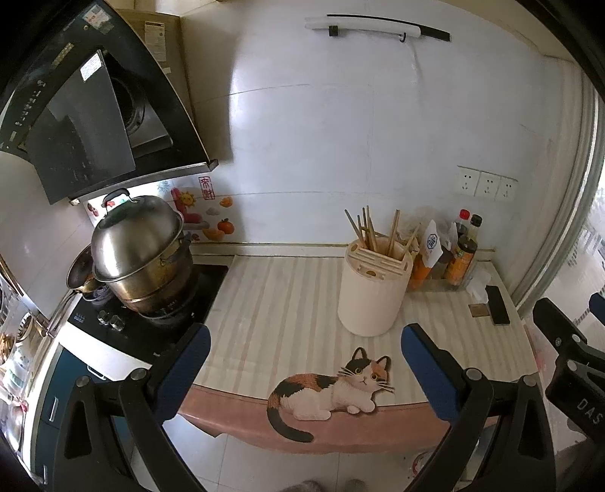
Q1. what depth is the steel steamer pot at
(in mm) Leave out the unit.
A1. 454

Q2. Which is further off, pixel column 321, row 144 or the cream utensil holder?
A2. pixel column 321, row 144

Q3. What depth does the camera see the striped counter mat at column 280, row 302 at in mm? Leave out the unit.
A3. 664

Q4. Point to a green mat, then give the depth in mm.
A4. Not found

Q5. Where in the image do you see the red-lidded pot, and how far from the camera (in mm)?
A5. Red-lidded pot not visible

